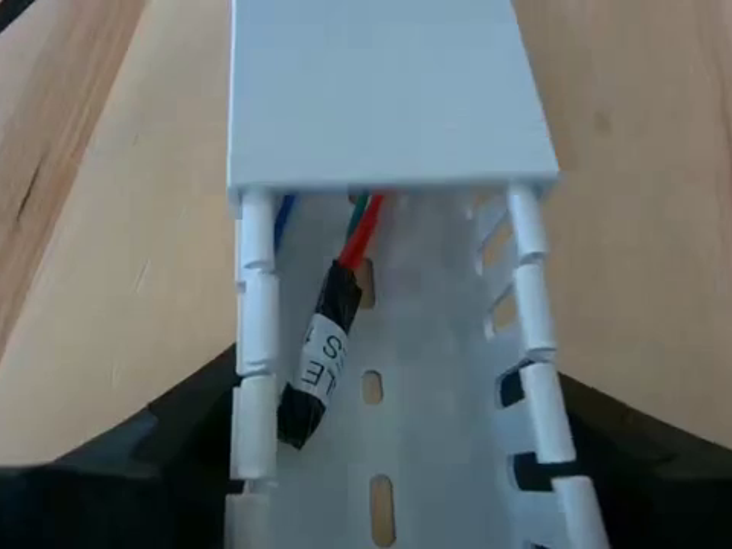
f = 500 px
Input: Which one is more in the foreground, the spot at (153, 31) or the spot at (516, 470)?
Output: The spot at (516, 470).
Input: What's the camera's distance to the spot at (558, 232)?
Output: 0.154 m.
Input: From where this photo was taken, how far away is the spot at (240, 182)?
Output: 0.079 m.
Input: Is the spot at (60, 200) farther from the camera than the spot at (206, 26), or is it the other way around?
Output: The spot at (206, 26).
Input: The spot at (436, 383) is how far from the camera?
Output: 0.111 m.
Input: How much distance lies between the spot at (153, 31) and the spot at (206, 26), point to point?
Output: 0.018 m.
